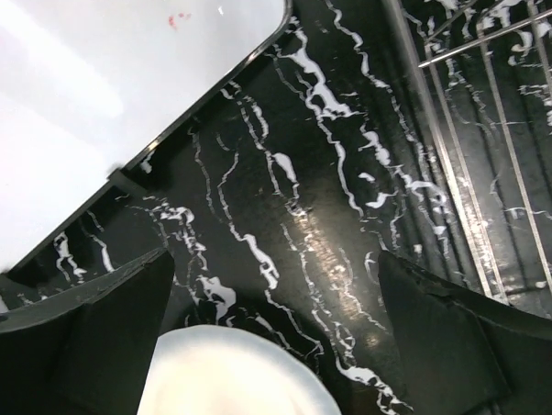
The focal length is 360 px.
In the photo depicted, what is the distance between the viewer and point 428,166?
0.862ft

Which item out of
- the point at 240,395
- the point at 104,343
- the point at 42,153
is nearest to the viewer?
the point at 104,343

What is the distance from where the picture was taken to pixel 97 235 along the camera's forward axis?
0.342 metres

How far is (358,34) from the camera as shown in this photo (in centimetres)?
25.8

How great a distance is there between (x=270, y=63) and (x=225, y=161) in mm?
85

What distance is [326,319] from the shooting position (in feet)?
0.992

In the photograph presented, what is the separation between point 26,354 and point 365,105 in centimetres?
25.3

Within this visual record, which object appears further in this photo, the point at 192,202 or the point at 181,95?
the point at 192,202

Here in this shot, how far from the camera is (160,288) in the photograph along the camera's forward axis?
0.135 m

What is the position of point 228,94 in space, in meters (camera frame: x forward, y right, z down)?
(0.288, -0.038, -0.091)

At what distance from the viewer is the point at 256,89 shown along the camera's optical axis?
0.282 metres

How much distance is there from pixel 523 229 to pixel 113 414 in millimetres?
278

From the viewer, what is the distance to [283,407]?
0.312m

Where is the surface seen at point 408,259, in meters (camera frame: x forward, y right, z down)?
(0.278, 0.104, 0.041)

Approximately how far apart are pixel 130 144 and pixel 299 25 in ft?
0.516

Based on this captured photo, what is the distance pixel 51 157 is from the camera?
271 mm

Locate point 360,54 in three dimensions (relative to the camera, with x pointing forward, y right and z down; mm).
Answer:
(260, 62, -112)

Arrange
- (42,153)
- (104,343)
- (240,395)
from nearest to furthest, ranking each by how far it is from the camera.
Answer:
(104,343)
(42,153)
(240,395)

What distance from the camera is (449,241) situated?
0.269 m

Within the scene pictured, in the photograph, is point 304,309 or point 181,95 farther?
point 304,309

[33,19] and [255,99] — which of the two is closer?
[33,19]

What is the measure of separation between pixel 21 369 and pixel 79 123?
0.793ft

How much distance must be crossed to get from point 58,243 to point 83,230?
36mm
